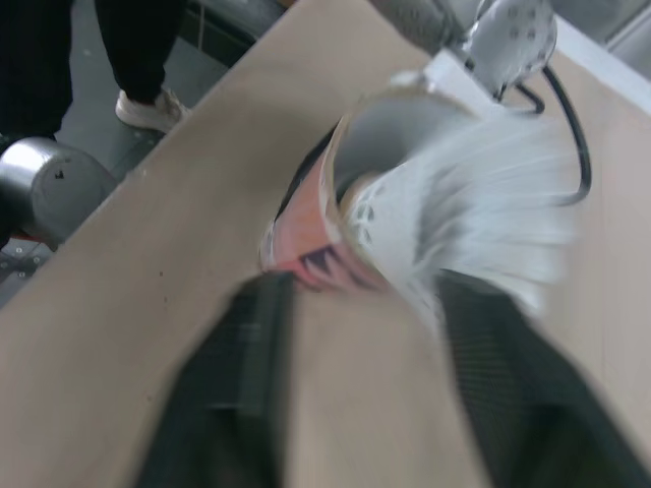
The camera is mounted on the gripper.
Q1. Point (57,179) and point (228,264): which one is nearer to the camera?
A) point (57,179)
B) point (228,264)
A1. B

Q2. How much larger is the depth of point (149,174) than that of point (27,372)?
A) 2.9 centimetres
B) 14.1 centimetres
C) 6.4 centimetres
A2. C

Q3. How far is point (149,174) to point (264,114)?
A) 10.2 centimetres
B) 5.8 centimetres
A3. A

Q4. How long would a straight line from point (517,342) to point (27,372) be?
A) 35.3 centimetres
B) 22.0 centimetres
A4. B

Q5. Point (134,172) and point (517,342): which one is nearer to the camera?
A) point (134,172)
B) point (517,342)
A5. B

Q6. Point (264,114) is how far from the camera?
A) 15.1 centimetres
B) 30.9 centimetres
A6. B

